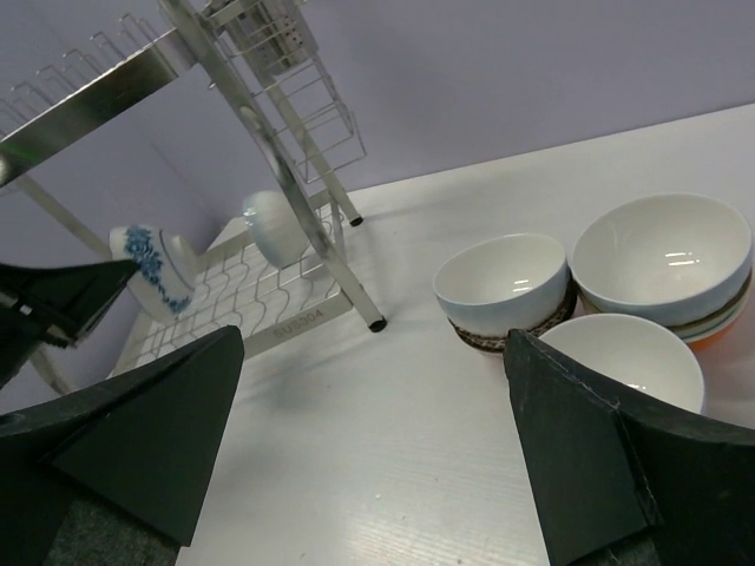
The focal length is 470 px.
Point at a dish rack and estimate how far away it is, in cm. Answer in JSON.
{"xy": [255, 46], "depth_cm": 52.9}
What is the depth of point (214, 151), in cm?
93.4
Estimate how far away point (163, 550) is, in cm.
10.0
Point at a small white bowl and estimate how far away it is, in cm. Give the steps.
Position in the image: (628, 348)
Opposite edges: (567, 322), (703, 381)
Size in the image = √((703 - 567)² + (381 - 322)²) = 148 px
True size ≈ 9.3 cm
Distance from the camera = focal length · true size / size in the image = 470 · 9.3 / 148 = 29.5 cm
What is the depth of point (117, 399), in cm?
8.7
